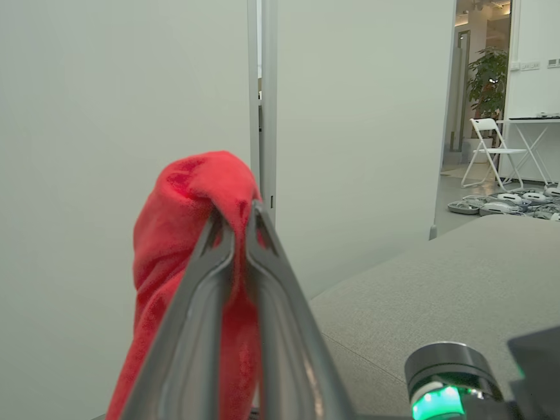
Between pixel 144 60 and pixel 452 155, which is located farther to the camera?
pixel 452 155

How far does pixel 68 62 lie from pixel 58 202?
0.245 metres

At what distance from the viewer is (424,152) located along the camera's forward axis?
4.463 feet

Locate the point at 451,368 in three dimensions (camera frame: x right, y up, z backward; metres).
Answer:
(0.082, -0.076, -0.167)

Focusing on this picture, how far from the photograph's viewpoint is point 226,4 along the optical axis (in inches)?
25.69

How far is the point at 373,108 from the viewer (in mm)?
1077

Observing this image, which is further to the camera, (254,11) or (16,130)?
(254,11)

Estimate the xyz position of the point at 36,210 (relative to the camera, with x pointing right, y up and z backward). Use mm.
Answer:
(-418, -2, -483)

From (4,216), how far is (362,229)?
1.034m

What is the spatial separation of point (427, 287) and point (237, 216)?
2.172 feet

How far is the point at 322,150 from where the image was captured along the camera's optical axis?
95.1 cm

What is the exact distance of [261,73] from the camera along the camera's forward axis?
0.760m

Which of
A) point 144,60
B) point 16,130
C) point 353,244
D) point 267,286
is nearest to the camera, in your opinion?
point 267,286

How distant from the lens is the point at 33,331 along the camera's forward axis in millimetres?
517

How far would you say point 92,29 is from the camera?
48.2 centimetres

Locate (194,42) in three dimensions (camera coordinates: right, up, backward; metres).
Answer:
(-0.175, 0.350, -0.619)

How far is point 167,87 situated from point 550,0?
4.301 m

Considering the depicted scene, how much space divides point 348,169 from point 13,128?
2.911ft

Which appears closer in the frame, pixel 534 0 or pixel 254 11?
pixel 254 11

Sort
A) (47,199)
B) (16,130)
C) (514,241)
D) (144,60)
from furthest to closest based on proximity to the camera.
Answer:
(514,241)
(144,60)
(47,199)
(16,130)

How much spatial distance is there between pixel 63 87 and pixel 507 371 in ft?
2.558

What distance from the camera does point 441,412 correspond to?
0.152 m

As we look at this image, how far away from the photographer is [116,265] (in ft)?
1.973
